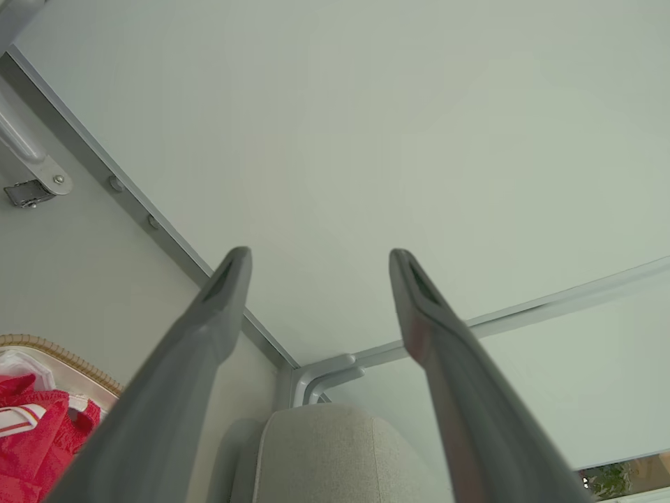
> Work out how far the seat at (324, 454) is from the surface at (605, 372).
distance from the seat at (324, 454) to the surface at (605, 372) is roughly 855 millimeters
> I'd like to know which is nearer the camera: the seat at (324, 454) or the surface at (338, 74).
When the seat at (324, 454) and the surface at (338, 74) are compared by distance to the camera, the closer is the surface at (338, 74).
> Which is nearer in depth, the surface at (605, 372) or the surface at (603, 453)?
Between the surface at (605, 372) and the surface at (603, 453), the lens is nearest to the surface at (605, 372).
> In this image, which is closer: the surface at (126, 344) or the surface at (24, 180)?
Between the surface at (126, 344) and the surface at (24, 180), the one more in the foreground is the surface at (24, 180).
> Give me the depth of the surface at (590, 188).
The range from the camera to the surface at (590, 188) is 620 millimeters.
> Camera-to-surface at (370, 90) range?
The estimated depth of the surface at (370, 90) from the camera is 521 millimeters.
